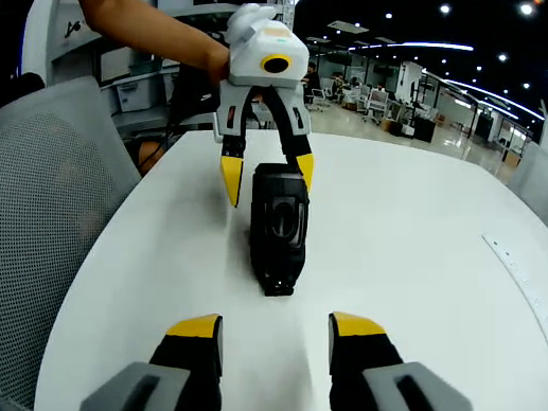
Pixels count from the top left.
Weighing the surface at x=387, y=165 against the surface at x=395, y=71 for camera distance, the nearer is the surface at x=387, y=165.
Comparing the surface at x=285, y=85 with the surface at x=290, y=35, the object at greater depth is the surface at x=285, y=85.
distance from the surface at x=285, y=85 to the surface at x=242, y=390 is roughly 27.5 cm
The camera's distance to the surface at x=202, y=288 comes out to 18.0 cm.
The z-distance from the camera to the surface at x=242, y=390 is 11.1 cm.
The scene depth at the surface at x=412, y=137 is 383.4 cm.
